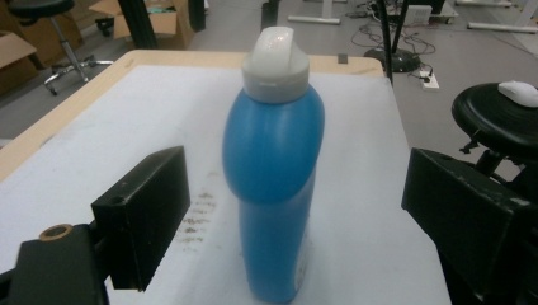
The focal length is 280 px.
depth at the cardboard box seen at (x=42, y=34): 224.0 centimeters
